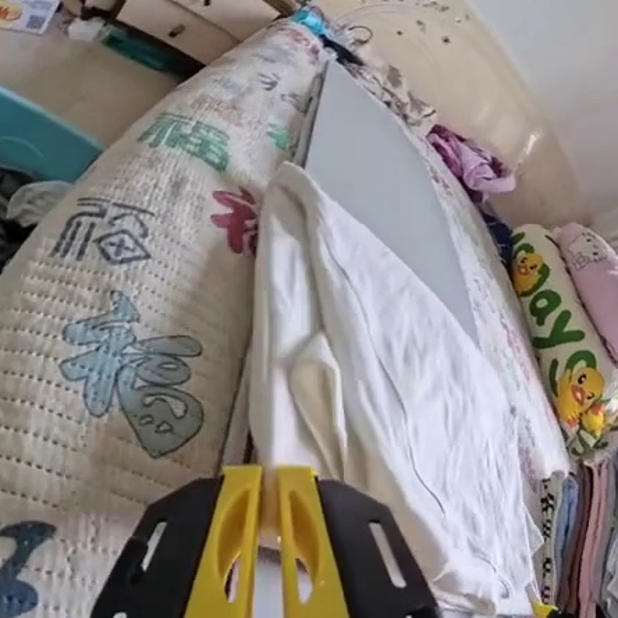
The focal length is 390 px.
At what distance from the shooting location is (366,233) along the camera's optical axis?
422 millimetres

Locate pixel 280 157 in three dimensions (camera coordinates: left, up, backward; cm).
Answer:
(3.1, 19.0, -48.9)

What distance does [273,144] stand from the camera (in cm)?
49.9

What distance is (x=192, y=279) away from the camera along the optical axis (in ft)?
0.84

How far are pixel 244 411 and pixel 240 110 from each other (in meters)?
0.44

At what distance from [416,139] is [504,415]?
1289mm

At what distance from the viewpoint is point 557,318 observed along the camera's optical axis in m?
1.38

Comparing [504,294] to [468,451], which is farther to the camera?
[504,294]

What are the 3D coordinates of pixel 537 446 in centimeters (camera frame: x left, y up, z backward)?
(-55.5, -28.0, -80.8)

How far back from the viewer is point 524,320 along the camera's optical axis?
150.5 centimetres

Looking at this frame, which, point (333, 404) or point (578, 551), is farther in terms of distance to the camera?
point (578, 551)

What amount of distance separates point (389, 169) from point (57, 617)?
33.94 inches

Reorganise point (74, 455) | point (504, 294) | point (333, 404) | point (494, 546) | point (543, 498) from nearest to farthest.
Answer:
point (74, 455)
point (333, 404)
point (494, 546)
point (543, 498)
point (504, 294)

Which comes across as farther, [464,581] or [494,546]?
[494,546]

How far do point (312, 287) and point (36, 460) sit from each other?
228mm

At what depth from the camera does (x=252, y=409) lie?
0.20 meters

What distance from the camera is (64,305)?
7.37 inches

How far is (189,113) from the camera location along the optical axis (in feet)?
1.38

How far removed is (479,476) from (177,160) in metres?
0.43

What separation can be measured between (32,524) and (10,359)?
0.265 ft

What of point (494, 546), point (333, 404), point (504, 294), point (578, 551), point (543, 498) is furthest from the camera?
point (504, 294)

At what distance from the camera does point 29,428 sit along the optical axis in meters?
0.13

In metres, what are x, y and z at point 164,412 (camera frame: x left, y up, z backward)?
(0.073, -0.049, -0.185)
